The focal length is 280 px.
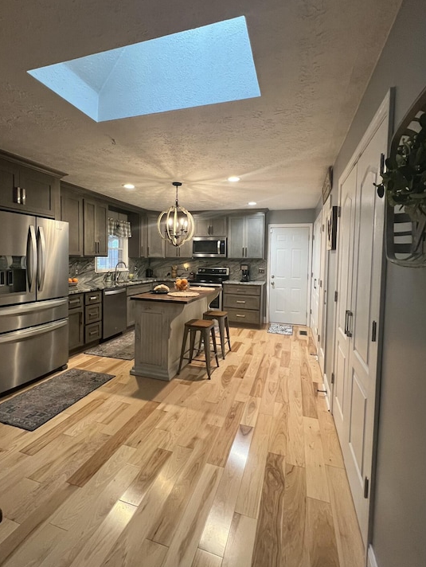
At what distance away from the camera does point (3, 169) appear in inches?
110

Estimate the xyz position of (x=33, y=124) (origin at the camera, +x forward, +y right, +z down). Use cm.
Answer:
(216, -142, -127)

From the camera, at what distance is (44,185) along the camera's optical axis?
328 cm

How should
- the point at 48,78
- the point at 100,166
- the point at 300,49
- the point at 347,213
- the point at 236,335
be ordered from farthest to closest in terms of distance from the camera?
the point at 236,335 > the point at 100,166 > the point at 347,213 > the point at 48,78 > the point at 300,49

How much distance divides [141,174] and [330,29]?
2.62 metres

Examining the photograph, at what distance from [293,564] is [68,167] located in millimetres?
3861

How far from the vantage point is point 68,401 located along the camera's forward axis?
279 cm

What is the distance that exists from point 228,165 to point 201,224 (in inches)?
124

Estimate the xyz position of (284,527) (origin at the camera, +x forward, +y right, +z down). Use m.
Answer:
(1.58, 0.38, 1.29)

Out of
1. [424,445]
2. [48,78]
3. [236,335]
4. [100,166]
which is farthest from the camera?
[236,335]

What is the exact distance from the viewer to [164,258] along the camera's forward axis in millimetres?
6730

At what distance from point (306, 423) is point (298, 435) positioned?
22cm

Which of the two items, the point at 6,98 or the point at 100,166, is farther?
the point at 100,166

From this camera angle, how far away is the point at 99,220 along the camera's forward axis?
481cm

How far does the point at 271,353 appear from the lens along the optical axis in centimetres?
434

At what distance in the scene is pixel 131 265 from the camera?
647cm

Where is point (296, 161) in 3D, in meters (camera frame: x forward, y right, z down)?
(2.98, 0.88, -1.30)

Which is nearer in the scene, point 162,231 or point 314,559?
point 314,559

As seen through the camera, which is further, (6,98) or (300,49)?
(6,98)

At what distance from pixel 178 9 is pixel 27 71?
3.22ft

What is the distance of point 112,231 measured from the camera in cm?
563

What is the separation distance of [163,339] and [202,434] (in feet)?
4.11

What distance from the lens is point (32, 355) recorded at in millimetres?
3075
